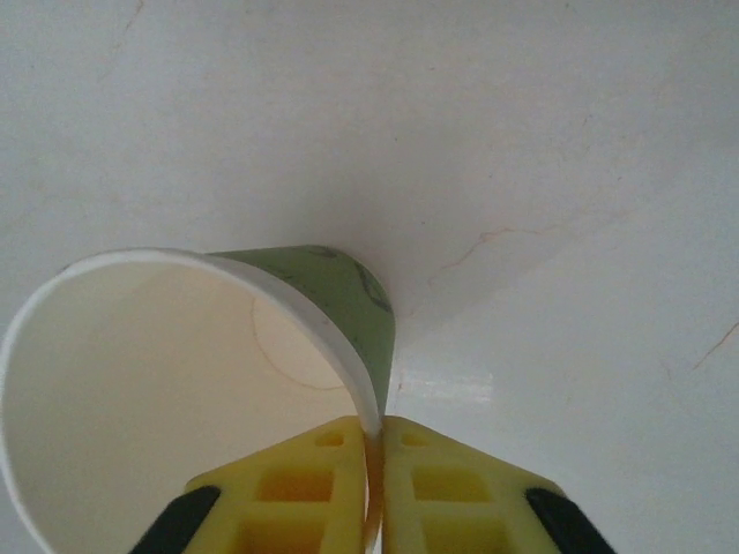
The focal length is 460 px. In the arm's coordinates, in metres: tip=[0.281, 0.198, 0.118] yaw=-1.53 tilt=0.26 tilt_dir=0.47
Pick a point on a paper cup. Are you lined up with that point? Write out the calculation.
Paper cup: pixel (155, 366)
Spot straight below the gripper: (399, 304)
Error right in the image ~ -0.070 m
Error up in the image ~ -0.004 m
Image right, in the arm's axes = (cos(yaw), sin(yaw)) = (cos(-1.53), sin(-1.53)) = (0.041, -0.999)
Image up, in the arm's axes = (-sin(yaw), cos(yaw)) = (0.999, 0.041)
Move = error right * image right + error up * image up = -0.070 * (0.041, -0.999) + (-0.004) * (0.999, 0.041) = (-0.007, 0.070) m
Goal = tip + move = (0.281, 0.198) + (-0.007, 0.070) = (0.274, 0.268) m
Length of the move = sqrt((-0.007)**2 + 0.070**2) = 0.070 m
Lined up (within 0.02 m)? 0.070 >= 0.02, so no
